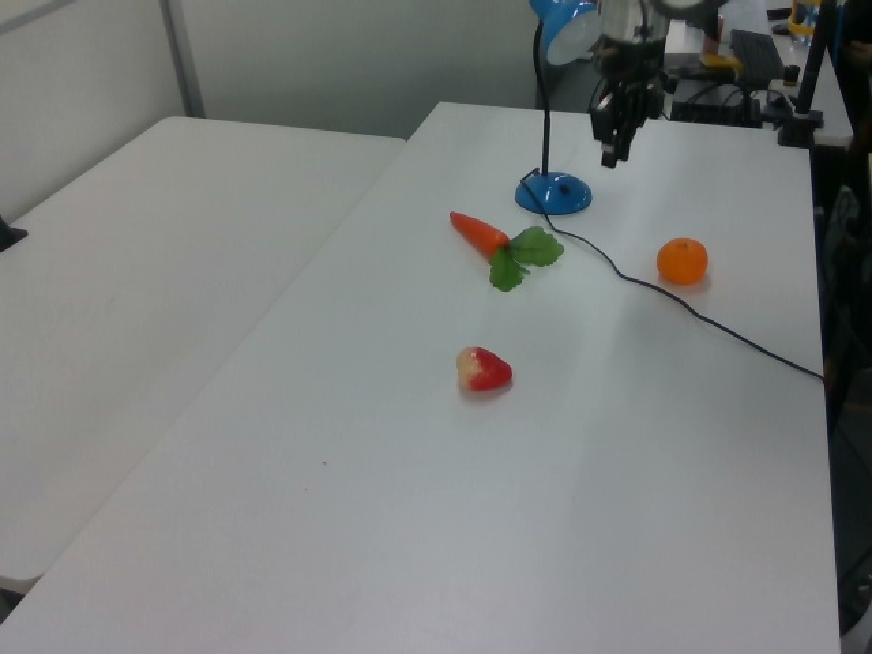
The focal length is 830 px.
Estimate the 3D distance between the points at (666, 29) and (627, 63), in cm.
6.1
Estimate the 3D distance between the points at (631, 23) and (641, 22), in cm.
1.1
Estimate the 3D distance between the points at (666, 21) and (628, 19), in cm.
5.0
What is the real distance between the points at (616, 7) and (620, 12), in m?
0.009
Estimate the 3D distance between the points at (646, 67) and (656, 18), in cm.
6.3
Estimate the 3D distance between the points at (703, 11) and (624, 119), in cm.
21.7
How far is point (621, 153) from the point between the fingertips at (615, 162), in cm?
1.7
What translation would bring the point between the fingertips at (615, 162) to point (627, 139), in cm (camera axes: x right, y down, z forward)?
1.4, -3.0, -1.3
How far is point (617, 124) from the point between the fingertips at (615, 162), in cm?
7.1
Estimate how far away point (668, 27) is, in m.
1.038
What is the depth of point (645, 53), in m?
1.046
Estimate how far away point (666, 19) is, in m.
1.026
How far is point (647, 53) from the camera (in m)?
1.047
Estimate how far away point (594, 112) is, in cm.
108.0
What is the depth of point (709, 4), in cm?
89.2
